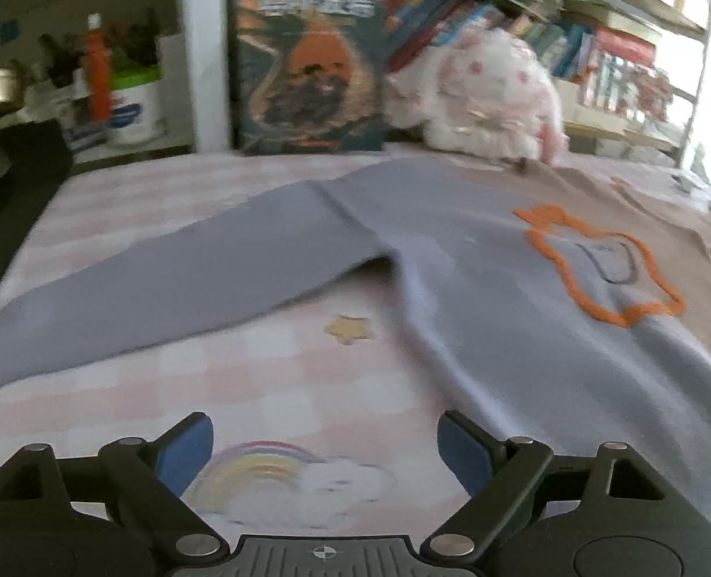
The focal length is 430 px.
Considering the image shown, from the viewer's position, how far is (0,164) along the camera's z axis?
12.15 inches

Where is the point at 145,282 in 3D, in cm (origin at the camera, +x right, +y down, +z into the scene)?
(-14.5, -0.5, 27.5)

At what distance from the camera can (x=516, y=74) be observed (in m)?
0.460

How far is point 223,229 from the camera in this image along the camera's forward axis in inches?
13.20

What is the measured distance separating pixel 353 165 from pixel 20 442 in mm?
404

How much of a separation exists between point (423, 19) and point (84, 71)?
49.7 cm

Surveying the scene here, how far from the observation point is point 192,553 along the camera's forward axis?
53mm

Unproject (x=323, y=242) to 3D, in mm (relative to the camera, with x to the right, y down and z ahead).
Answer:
(-23, -34, 318)

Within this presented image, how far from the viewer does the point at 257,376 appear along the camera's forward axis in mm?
220

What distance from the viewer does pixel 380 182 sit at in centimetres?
39.3

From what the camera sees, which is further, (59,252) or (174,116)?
(174,116)

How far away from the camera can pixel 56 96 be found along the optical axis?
1.574ft

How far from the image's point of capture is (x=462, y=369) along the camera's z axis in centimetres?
22.5

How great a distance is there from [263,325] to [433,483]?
13.3 cm

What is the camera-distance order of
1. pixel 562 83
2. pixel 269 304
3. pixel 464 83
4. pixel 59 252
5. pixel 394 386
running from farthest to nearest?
pixel 562 83, pixel 464 83, pixel 59 252, pixel 269 304, pixel 394 386

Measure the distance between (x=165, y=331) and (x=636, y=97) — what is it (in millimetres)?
873

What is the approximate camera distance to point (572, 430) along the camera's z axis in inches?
7.65

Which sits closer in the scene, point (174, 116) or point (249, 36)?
point (249, 36)

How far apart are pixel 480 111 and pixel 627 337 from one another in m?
0.339

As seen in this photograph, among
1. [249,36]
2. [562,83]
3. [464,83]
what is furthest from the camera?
[562,83]

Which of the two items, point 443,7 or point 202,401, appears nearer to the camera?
point 202,401

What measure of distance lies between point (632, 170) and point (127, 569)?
2.635 feet

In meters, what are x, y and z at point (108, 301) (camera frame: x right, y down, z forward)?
(-0.165, 0.007, 0.258)
